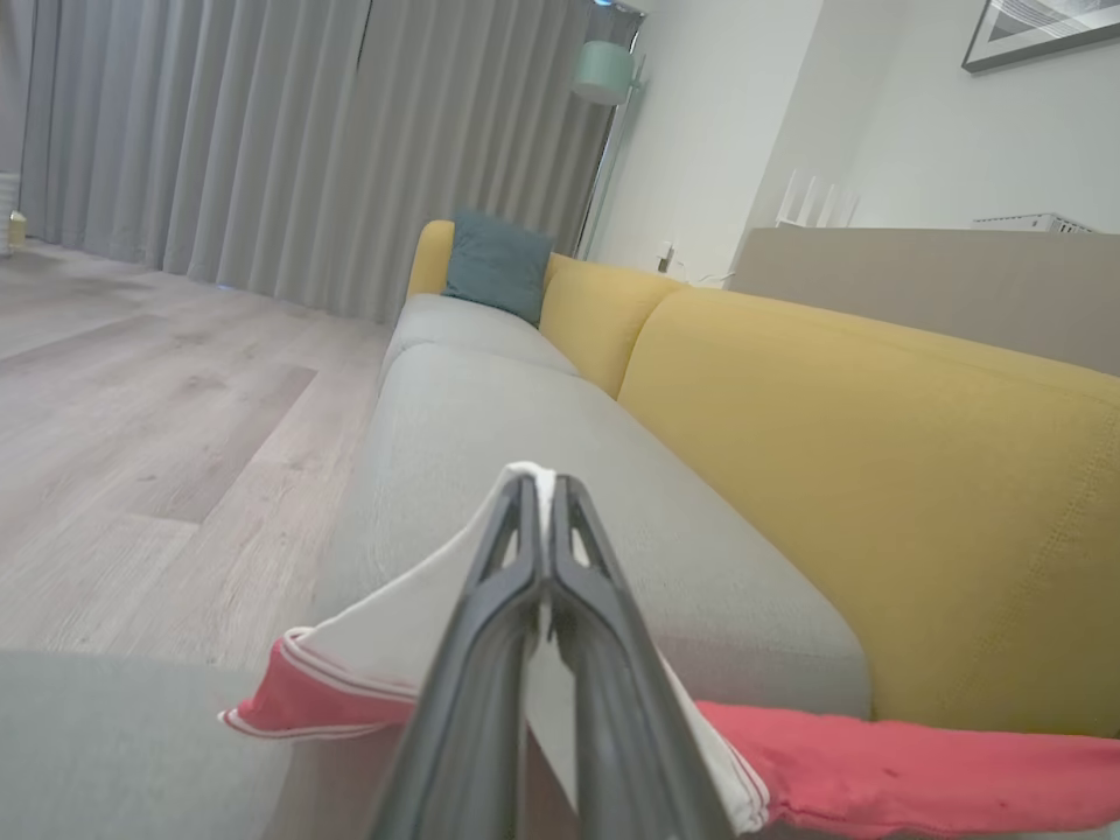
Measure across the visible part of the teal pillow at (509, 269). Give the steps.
True size ≈ 42.9 cm
Opposite edges: (451, 250), (542, 281)
Size in pixels = √((542 - 451)² + (281 - 250)²) = 96 px
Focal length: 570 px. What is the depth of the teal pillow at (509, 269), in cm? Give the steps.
Depth = focal length × true size / size in pixels = 570 × 42.9 / 96 = 254.7 cm
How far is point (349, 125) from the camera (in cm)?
309.5
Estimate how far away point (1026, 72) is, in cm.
121.7
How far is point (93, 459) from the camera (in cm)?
114.7
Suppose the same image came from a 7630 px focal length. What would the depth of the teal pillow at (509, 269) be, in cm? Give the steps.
Depth = focal length × true size / size in pixels = 7630 × 42.9 / 96 = 3409.7 cm
